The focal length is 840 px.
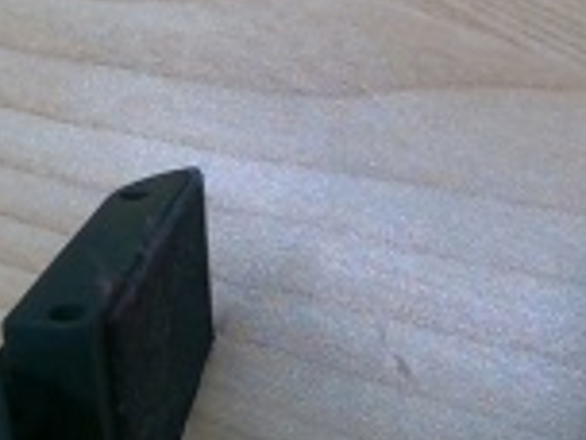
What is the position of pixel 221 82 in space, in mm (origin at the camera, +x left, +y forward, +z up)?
(11, 129, 21)

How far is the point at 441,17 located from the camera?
0.433 ft

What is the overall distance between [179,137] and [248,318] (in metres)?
0.031

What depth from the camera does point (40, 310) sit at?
68mm

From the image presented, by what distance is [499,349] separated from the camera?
0.349 feet

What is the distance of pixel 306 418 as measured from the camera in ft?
0.343

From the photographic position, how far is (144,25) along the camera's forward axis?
0.136m

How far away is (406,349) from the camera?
0.108 meters

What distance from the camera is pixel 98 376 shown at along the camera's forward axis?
0.067m

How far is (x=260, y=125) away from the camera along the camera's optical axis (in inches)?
4.93

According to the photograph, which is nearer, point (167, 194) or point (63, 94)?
point (167, 194)

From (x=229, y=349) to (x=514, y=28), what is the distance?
2.63 inches

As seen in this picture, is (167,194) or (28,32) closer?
(167,194)

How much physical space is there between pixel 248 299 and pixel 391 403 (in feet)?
0.077

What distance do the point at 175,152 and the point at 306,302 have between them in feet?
0.101

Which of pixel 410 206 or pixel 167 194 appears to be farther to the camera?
pixel 410 206

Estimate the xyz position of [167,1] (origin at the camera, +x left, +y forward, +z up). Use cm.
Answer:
(2.0, 13.7, 3.5)

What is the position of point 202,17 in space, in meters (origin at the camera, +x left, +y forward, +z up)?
(0.014, 0.135, 0.032)

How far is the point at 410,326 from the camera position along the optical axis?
0.109 m

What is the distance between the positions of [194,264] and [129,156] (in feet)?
0.127
